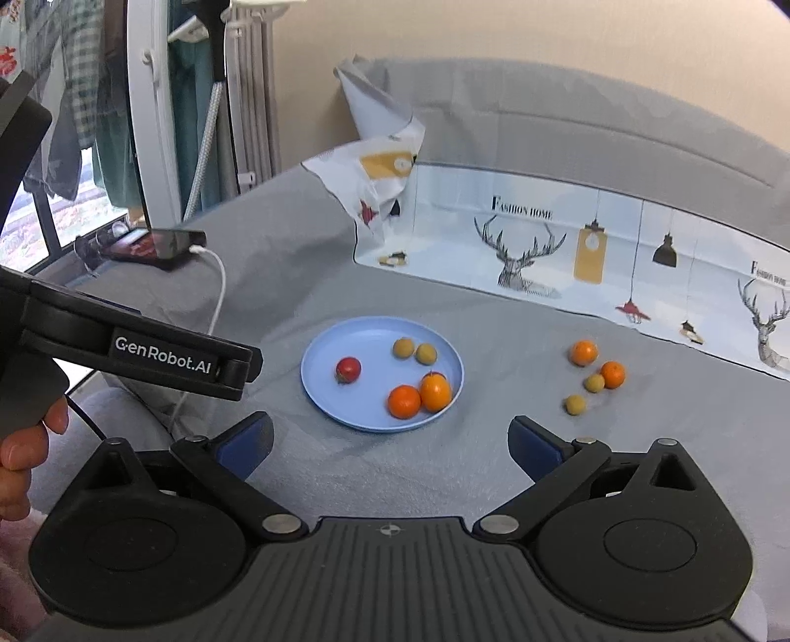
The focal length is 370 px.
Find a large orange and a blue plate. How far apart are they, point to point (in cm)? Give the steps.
Large orange: at (434, 388), depth ≈ 39.5 cm
Blue plate: at (358, 404), depth ≈ 41.6 cm
Offset in the image plane ≈ 8.7 cm
Depth offset = 41.6 - 39.5 = 2.1 cm
Total distance = sqrt(offset in the image plane^2 + depth offset^2) = sqrt(8.7^2 + 2.1^2) = 8.9 cm
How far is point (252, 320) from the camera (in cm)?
45.9
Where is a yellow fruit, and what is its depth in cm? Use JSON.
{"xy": [574, 404], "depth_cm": 40.4}
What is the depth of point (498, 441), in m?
0.38
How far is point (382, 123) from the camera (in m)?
0.68
